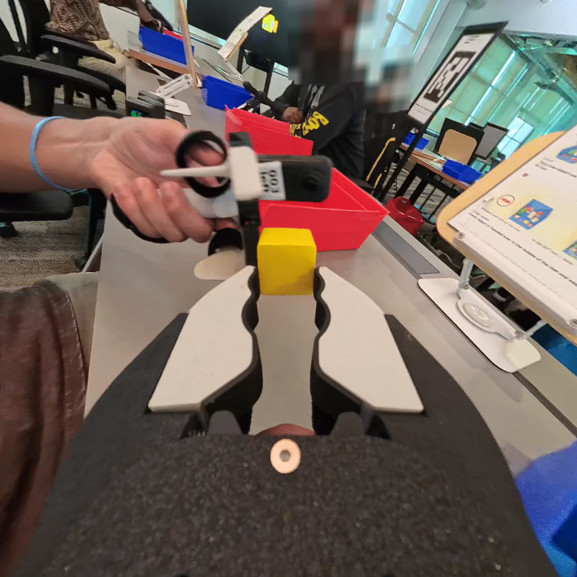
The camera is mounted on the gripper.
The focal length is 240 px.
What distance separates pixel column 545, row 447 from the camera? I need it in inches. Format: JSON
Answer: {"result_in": 12.6}
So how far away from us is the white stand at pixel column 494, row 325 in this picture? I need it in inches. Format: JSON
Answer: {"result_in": 19.4}
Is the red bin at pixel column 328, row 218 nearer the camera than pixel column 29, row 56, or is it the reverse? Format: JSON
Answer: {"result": "red bin at pixel column 328, row 218"}
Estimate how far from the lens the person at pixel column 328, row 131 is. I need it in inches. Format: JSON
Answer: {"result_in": 42.7}
